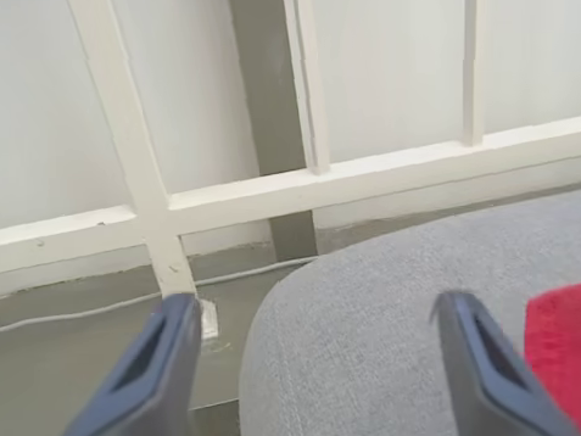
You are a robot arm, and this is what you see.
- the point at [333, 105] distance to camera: 89cm
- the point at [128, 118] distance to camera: 62cm
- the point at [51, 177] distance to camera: 89cm
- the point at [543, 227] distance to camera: 37cm
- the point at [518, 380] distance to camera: 9cm
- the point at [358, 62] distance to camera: 88cm
